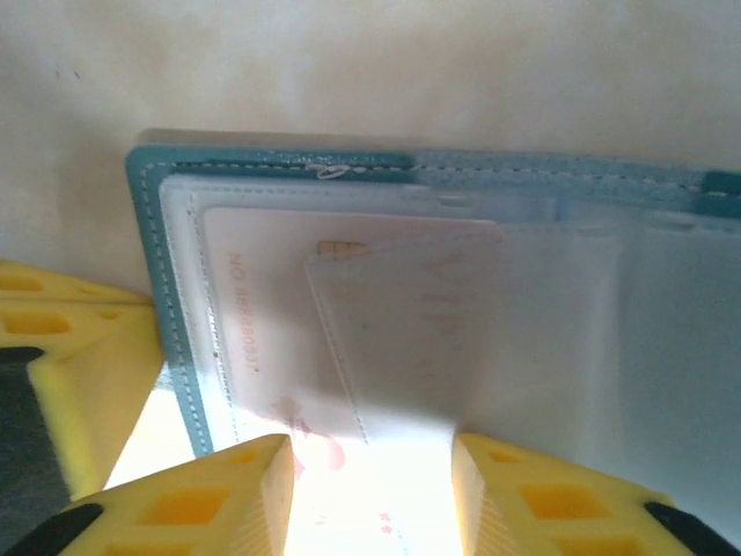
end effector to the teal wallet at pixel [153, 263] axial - 0.8 inches
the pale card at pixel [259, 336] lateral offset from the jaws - 0.9 inches left
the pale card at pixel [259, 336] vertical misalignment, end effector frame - 0.9 inches up
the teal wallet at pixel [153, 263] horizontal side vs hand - left
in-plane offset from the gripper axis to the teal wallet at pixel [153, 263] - 1.8 inches left, 1.3 inches up
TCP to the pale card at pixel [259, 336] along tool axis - 0.4 inches
